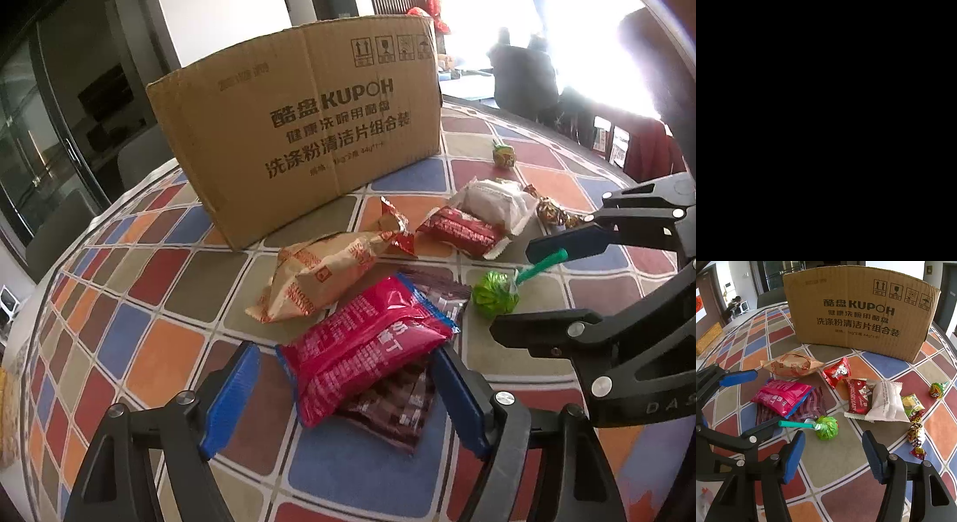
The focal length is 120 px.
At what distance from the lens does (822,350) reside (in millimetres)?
220

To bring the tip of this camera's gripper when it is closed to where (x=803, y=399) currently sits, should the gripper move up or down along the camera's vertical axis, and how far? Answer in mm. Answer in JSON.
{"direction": "up", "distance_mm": 35}

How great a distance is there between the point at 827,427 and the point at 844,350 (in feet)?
0.484

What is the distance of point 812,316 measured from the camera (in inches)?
6.96

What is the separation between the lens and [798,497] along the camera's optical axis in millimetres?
89

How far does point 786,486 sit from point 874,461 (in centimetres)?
9.6

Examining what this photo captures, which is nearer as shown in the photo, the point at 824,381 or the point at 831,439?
the point at 831,439

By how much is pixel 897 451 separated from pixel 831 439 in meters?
0.077

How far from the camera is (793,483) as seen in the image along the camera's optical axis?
0.100m

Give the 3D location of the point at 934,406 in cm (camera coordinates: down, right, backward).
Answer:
(2.0, 16.1, -13.1)

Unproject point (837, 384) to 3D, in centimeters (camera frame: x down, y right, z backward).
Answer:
(-0.9, 1.6, -16.9)

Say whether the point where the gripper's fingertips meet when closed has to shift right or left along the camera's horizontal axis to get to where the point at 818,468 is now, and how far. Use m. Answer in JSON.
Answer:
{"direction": "left", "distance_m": 0.018}

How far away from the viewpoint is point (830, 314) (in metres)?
0.166

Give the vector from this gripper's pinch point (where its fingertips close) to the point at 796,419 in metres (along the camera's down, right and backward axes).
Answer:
(-0.013, -0.043, -0.012)

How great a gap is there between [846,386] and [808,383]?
0.172 ft

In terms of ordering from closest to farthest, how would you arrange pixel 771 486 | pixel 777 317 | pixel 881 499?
pixel 771 486, pixel 881 499, pixel 777 317

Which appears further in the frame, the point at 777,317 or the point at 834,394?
the point at 777,317

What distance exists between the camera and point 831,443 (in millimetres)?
125

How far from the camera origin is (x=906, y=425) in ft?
0.409

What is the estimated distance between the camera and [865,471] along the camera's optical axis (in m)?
0.103

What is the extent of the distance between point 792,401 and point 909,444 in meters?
0.145

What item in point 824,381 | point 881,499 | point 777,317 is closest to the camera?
point 881,499

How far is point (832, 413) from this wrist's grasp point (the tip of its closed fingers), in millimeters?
27

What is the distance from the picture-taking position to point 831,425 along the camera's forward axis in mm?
117

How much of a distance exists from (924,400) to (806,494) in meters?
0.194

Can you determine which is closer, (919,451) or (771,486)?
(771,486)

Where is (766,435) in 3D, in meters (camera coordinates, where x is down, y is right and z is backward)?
(0.042, -0.059, -0.105)
